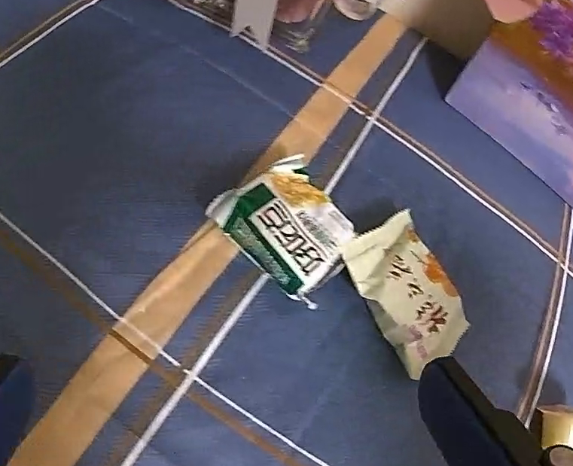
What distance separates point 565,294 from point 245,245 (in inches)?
10.16

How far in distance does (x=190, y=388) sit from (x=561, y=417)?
0.225 m

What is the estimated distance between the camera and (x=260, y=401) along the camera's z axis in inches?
8.62

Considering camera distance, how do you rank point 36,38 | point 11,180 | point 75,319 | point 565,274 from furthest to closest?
point 565,274, point 36,38, point 11,180, point 75,319

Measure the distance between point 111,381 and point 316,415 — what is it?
0.104 meters

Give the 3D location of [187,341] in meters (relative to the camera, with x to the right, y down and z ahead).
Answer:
(-0.048, 0.054, 0.221)

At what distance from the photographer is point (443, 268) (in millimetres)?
290

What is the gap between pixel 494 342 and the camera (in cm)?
27.6

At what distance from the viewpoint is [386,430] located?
0.756 feet

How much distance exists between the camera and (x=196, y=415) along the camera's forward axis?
0.678 feet

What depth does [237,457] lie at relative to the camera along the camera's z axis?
203 millimetres

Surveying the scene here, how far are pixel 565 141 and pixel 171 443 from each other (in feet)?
1.201

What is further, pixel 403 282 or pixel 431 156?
pixel 431 156

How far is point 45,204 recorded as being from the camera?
0.229 meters

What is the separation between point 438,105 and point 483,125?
0.044 metres

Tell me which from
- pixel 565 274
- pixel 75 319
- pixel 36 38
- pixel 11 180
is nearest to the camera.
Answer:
pixel 75 319

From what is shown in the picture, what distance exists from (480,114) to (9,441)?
1.275 ft

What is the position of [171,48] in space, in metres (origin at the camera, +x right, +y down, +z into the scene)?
(-0.081, -0.134, 0.308)

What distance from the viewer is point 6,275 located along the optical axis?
0.673 feet

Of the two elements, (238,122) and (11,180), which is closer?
(11,180)

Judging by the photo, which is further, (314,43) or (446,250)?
(314,43)

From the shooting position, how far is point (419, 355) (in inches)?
9.37

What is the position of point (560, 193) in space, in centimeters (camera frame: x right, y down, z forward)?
(24.8, -3.4, 36.3)
